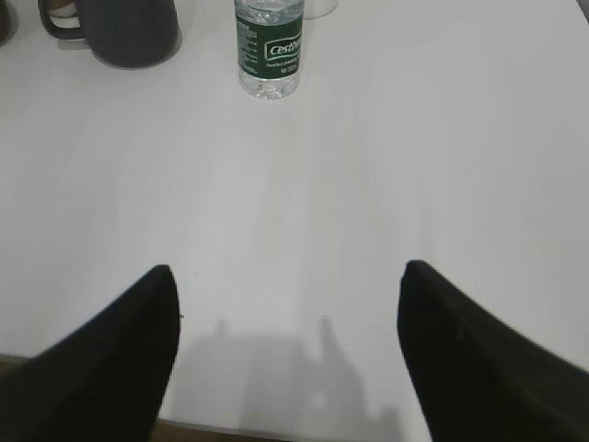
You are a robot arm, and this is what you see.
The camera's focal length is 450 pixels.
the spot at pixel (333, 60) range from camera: 46cm
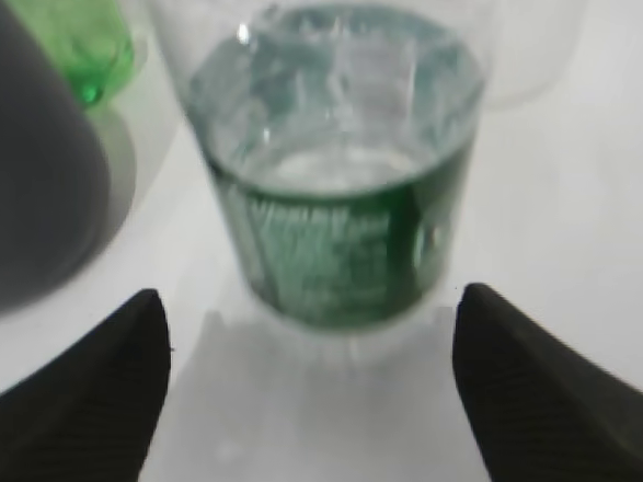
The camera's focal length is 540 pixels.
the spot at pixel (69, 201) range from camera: 16cm
